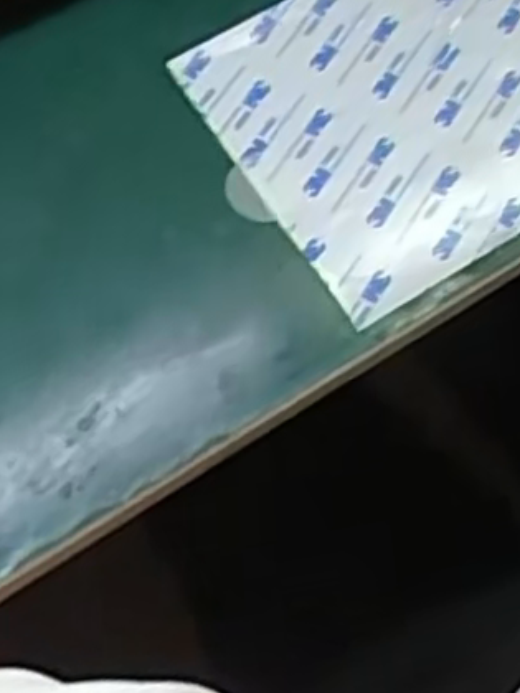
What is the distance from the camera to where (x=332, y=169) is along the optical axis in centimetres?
43.3

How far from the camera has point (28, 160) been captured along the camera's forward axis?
44.6 cm

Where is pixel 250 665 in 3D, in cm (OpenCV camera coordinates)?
(-0.5, 15.4, 55.2)

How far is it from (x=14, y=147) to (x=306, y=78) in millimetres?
118

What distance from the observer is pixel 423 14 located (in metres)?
0.459

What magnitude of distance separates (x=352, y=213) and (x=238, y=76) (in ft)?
0.250

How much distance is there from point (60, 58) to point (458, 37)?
159 mm

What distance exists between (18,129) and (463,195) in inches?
6.86

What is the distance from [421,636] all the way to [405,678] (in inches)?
0.92

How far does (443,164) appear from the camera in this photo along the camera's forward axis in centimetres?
43.1

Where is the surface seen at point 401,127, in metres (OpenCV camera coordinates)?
(0.055, -0.085, 0.440)

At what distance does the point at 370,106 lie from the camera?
17.48 inches

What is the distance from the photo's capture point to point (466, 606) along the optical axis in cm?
55.7

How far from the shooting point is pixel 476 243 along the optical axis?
1.378ft

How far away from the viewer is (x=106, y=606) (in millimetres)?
561

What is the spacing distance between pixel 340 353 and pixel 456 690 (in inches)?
8.26

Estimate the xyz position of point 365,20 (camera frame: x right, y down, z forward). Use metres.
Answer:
(0.043, -0.132, 0.458)

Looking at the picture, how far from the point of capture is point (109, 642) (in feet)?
1.818
